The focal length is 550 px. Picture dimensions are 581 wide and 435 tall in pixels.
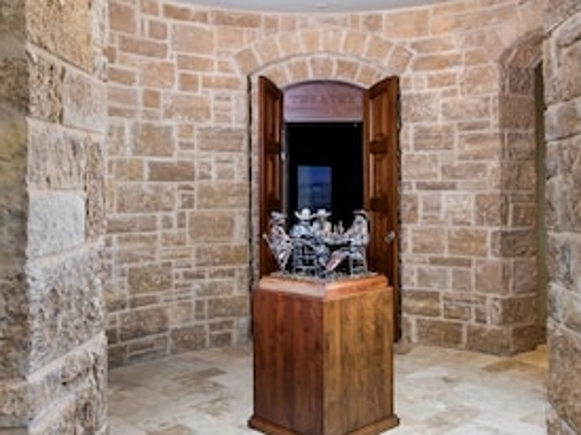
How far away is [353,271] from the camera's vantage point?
114 inches

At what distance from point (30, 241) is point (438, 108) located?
12.1 feet

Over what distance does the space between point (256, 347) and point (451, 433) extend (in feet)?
3.55

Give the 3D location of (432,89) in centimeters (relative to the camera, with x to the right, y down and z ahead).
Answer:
(114, -103, 427)

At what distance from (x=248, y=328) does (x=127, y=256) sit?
1160mm

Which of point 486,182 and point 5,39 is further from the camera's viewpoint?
point 486,182

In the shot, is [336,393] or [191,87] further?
[191,87]

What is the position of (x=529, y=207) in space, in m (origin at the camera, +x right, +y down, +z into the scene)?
(1.86, -0.08, 4.11)

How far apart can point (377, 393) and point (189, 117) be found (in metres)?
2.59

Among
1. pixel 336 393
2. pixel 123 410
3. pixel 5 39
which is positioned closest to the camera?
pixel 5 39

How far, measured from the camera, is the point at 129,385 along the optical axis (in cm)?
368

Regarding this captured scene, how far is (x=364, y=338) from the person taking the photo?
108 inches

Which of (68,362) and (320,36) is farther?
(320,36)

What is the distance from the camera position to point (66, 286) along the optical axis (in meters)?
1.21

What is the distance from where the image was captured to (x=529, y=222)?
4.12m

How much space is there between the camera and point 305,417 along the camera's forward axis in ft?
8.80

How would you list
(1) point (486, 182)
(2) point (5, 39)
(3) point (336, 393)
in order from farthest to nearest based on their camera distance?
1. (1) point (486, 182)
2. (3) point (336, 393)
3. (2) point (5, 39)

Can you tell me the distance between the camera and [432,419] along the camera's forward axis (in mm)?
2962

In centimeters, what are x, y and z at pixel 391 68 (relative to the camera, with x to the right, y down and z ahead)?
(84, -122, 438)

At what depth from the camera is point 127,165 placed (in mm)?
4130

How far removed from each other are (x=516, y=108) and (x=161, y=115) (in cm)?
272

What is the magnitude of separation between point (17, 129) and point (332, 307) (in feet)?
5.82

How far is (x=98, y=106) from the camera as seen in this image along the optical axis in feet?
4.57
